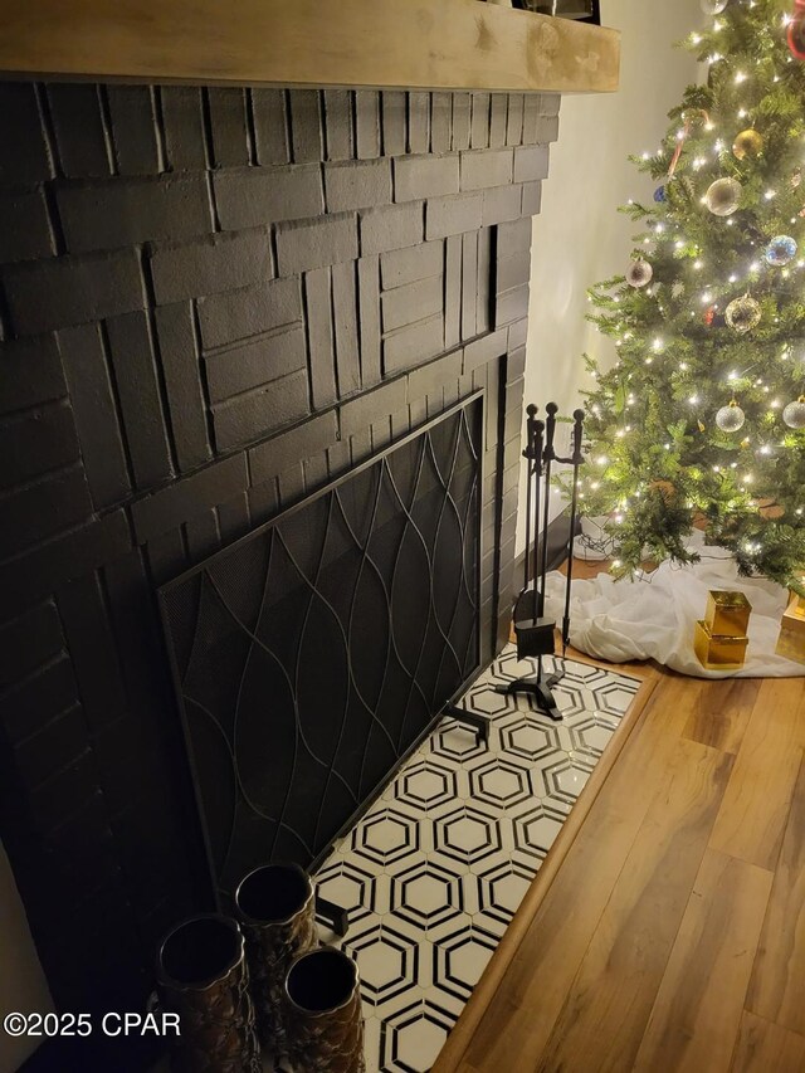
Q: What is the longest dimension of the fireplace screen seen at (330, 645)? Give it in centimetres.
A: Measured along its longest side, the fireplace screen seen at (330, 645) is about 93cm.
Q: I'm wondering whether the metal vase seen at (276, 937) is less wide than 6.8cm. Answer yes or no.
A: No.
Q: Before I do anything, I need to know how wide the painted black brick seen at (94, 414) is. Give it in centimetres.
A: To grasp the painted black brick seen at (94, 414), the gripper must open about 5cm.
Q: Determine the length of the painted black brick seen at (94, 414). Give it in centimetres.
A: Physically, the painted black brick seen at (94, 414) is about 22cm in length.
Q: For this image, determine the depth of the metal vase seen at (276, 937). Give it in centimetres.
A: The z-distance from the camera to the metal vase seen at (276, 937) is 159cm.
